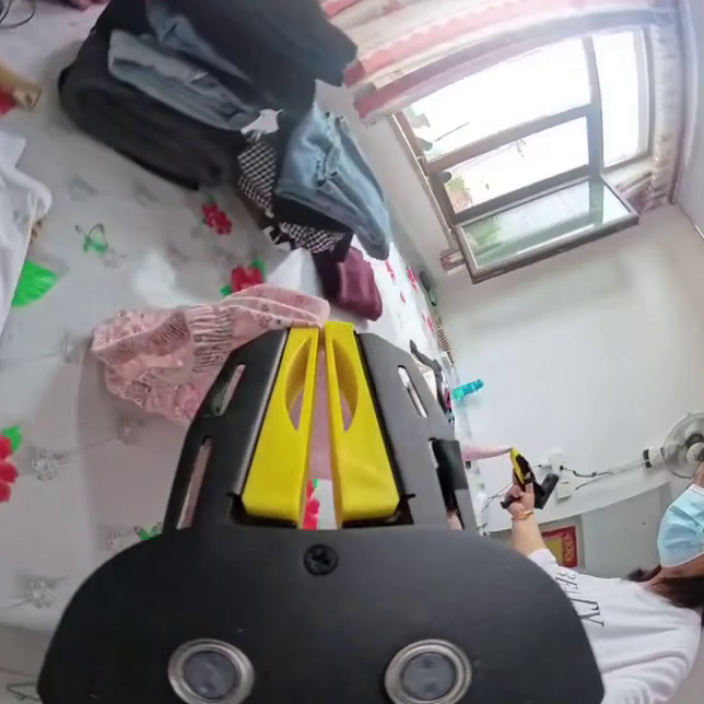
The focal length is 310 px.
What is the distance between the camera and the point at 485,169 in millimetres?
2457

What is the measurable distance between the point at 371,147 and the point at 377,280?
1.065 meters

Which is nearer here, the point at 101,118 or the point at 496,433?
the point at 101,118

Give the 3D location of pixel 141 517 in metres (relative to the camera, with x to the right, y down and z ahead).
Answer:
(-0.301, 0.254, 0.351)

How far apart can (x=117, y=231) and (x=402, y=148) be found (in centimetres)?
212.3

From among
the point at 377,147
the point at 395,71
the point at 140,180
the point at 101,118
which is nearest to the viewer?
the point at 101,118

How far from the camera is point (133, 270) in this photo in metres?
0.442

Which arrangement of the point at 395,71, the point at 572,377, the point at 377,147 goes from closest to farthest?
the point at 395,71 < the point at 377,147 < the point at 572,377

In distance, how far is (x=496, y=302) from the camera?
2.970 meters

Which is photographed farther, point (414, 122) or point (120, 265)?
point (414, 122)

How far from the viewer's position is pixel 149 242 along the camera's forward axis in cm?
48.0

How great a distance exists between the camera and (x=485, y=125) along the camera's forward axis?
2026mm

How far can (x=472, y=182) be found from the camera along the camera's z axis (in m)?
2.580

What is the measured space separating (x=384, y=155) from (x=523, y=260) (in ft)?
5.068

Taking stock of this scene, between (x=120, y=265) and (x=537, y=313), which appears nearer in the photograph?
(x=120, y=265)

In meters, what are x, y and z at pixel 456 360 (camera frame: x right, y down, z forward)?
(1.067, 0.092, 3.055)

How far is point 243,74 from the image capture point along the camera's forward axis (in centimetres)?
43.9

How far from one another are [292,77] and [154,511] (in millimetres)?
856

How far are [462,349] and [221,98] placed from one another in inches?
117.49

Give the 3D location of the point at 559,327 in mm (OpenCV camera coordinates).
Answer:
(1973, -190, 2557)

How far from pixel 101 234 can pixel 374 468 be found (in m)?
0.575

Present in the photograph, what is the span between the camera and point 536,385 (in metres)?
2.561

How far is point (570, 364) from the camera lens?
7.973 feet
